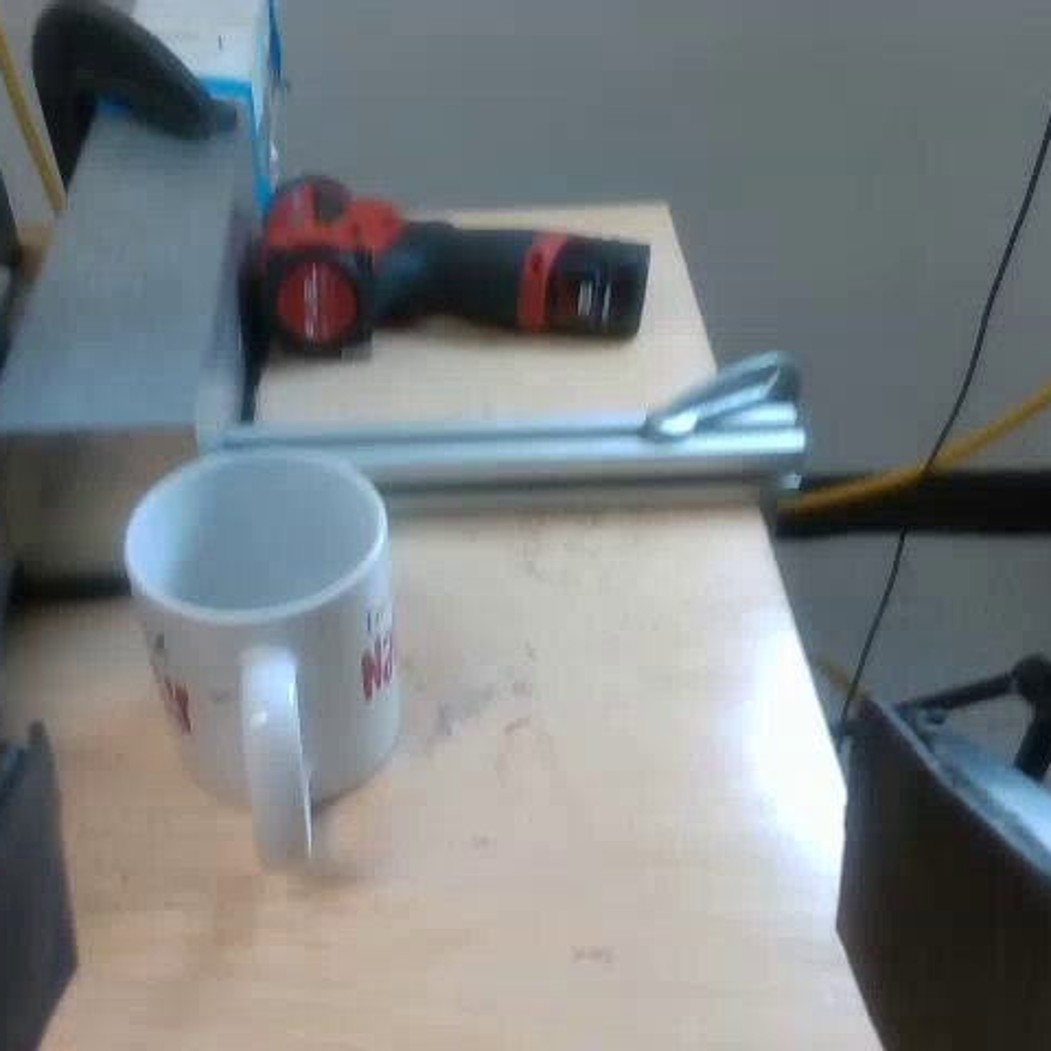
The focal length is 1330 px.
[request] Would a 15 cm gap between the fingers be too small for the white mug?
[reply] Nope
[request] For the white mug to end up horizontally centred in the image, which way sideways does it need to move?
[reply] right
